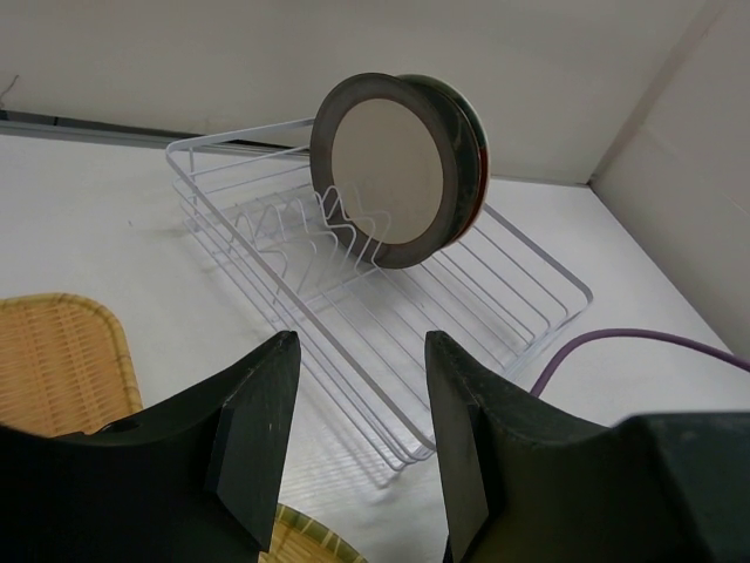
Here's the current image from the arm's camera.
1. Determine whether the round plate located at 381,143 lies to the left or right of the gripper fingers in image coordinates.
right
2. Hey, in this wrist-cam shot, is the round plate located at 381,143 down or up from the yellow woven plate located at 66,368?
up
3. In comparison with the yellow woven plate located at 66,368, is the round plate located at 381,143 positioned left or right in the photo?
right
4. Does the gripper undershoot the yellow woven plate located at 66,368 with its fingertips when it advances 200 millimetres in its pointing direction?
no
